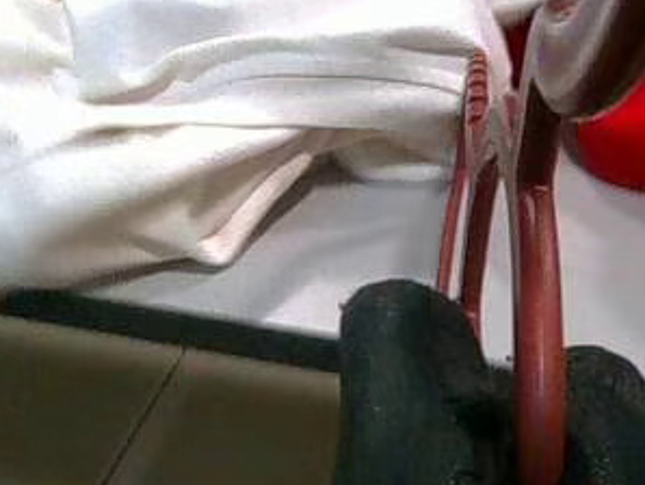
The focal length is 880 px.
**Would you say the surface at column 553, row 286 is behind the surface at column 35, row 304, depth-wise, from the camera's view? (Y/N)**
N

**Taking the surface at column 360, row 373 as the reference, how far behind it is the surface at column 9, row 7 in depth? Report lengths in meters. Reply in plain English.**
Looks like 0.242 m.

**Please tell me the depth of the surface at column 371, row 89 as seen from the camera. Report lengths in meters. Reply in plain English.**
I'd estimate 0.271 m.

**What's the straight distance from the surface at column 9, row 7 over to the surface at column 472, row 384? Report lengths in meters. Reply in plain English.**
0.288 m

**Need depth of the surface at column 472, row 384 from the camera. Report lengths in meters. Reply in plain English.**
0.074 m from the camera.

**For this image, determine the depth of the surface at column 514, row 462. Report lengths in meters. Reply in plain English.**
Around 0.068 m.

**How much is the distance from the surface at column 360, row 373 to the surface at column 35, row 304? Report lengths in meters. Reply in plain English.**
0.218 m or so.

